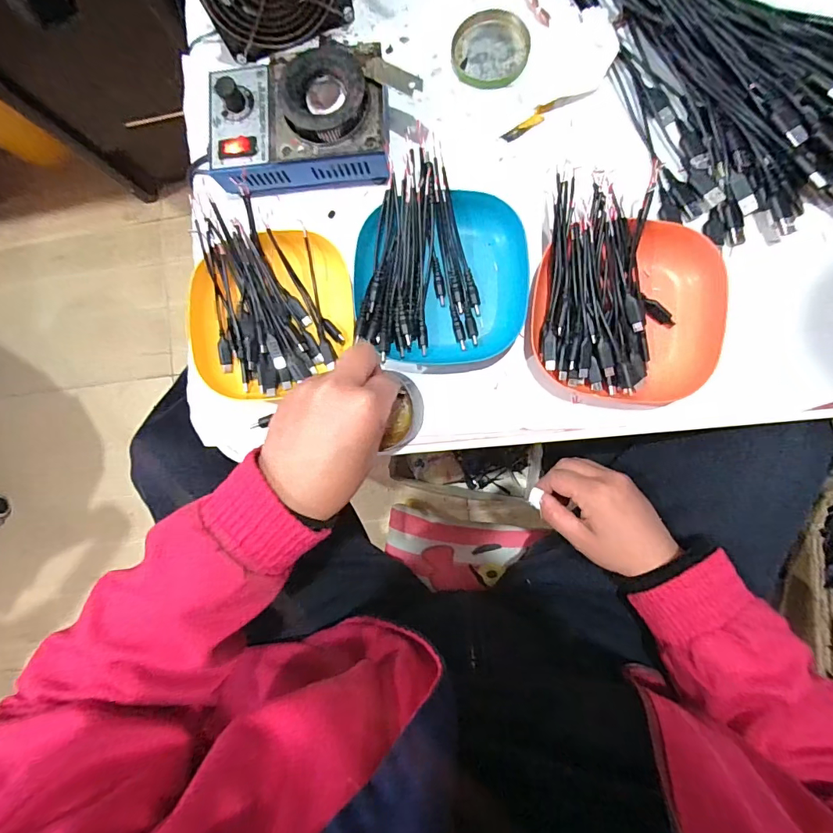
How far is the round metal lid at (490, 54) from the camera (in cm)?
39.8
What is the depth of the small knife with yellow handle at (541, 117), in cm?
38.9
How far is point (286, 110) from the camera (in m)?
0.352
